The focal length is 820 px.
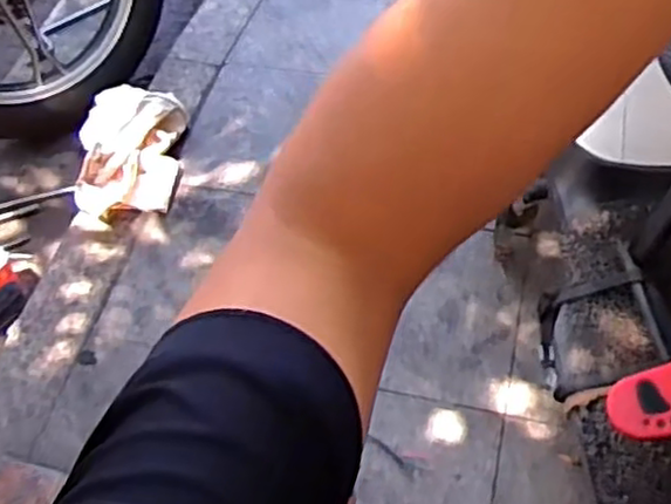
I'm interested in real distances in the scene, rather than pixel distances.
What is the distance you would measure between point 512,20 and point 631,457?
58.4 centimetres

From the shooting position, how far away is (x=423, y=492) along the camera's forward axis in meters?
1.003

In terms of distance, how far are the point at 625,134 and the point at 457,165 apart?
24.04 inches

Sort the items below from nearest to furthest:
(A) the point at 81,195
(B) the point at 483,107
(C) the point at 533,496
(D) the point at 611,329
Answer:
(B) the point at 483,107
(D) the point at 611,329
(C) the point at 533,496
(A) the point at 81,195

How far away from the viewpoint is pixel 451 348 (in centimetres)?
111.3

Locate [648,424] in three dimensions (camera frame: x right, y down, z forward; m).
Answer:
(0.258, 0.143, 0.675)

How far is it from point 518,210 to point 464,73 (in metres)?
0.954

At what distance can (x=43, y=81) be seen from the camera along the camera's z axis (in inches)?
55.53

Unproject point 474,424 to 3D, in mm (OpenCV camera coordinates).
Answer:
(178, 221, 1044)

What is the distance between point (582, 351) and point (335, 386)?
0.585 meters

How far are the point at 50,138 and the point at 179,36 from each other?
313 millimetres

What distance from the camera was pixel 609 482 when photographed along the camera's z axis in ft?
2.346

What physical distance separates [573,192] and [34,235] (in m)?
0.848

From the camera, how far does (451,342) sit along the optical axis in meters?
1.119

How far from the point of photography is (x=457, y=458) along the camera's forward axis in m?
1.023

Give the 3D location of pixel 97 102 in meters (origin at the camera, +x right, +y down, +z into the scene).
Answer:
(-0.394, -0.247, 1.350)

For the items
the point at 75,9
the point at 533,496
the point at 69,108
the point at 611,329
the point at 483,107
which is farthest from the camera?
the point at 75,9

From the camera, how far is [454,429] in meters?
1.044

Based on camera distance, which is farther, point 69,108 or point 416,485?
point 69,108

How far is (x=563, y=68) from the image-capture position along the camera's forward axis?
0.253 meters

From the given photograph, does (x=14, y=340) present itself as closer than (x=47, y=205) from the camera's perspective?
Yes

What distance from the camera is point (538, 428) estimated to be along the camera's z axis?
3.403ft

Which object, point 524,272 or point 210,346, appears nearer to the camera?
point 210,346
